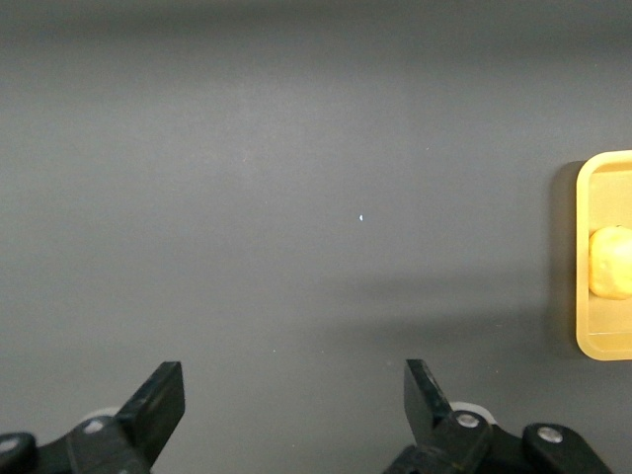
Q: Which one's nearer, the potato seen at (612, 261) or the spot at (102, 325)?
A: The potato seen at (612, 261).
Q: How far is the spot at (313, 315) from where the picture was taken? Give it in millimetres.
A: About 525 millimetres.
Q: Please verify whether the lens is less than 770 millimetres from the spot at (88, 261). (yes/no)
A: Yes.
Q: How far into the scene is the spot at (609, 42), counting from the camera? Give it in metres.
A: About 0.468 metres.
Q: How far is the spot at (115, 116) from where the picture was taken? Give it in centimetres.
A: About 50.2 centimetres.
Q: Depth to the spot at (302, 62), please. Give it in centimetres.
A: About 48.5 centimetres.
